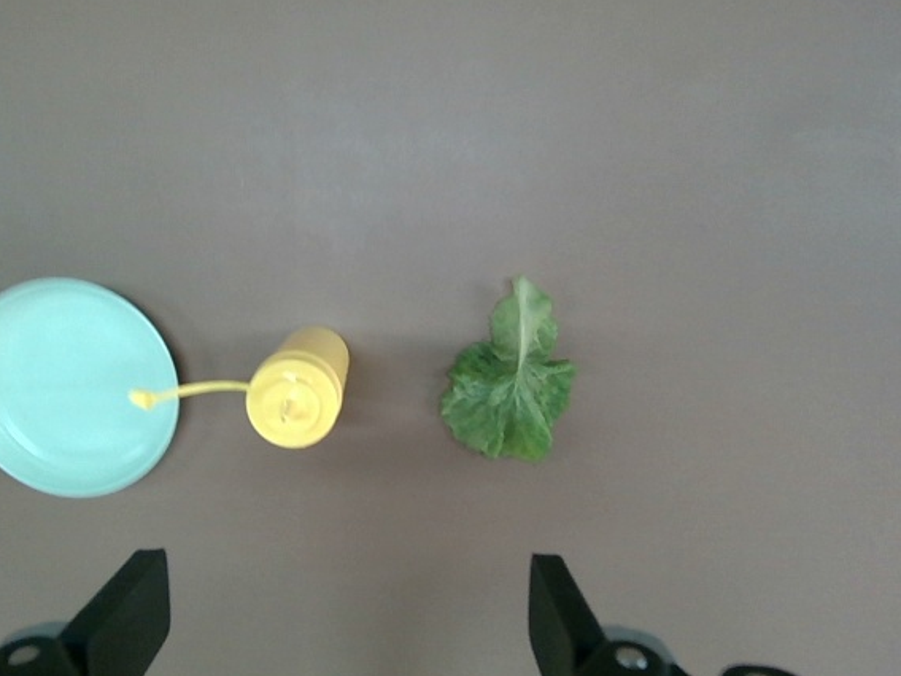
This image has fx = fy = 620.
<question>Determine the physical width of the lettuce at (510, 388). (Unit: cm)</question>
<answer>Maybe 10.7 cm.</answer>
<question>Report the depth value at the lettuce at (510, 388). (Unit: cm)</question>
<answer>It's 56.5 cm away.</answer>
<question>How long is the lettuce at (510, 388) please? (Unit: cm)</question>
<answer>Approximately 16.1 cm.</answer>
